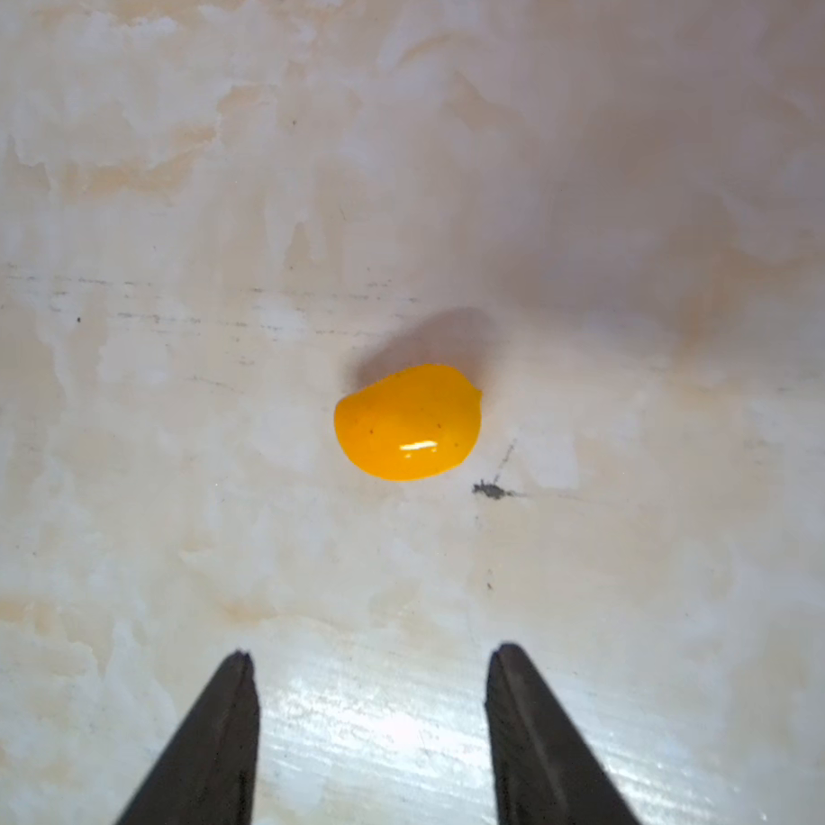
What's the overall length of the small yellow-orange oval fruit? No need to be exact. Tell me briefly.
4 cm.
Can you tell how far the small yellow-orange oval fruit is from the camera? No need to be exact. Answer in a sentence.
Its depth is about 15 cm.
